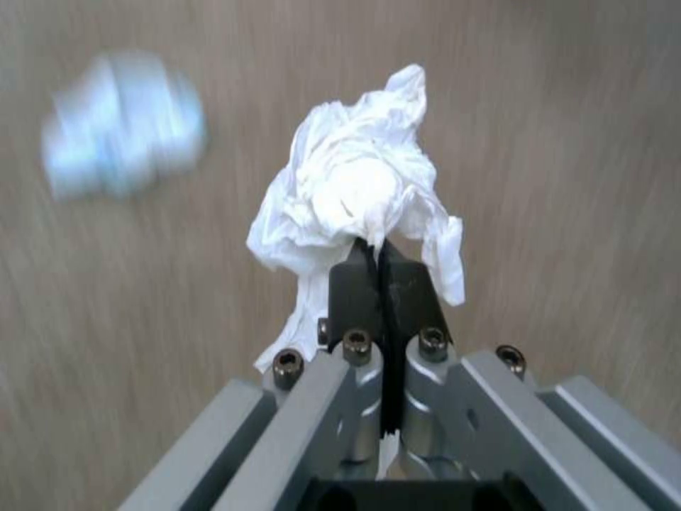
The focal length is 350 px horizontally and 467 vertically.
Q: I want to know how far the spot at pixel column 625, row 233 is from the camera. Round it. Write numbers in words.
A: eleven inches
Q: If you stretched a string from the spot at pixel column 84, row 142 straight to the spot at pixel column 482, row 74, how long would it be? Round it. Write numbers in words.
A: sixteen inches
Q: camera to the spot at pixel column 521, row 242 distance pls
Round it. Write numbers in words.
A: eleven inches
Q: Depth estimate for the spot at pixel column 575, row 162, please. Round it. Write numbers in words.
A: thirteen inches
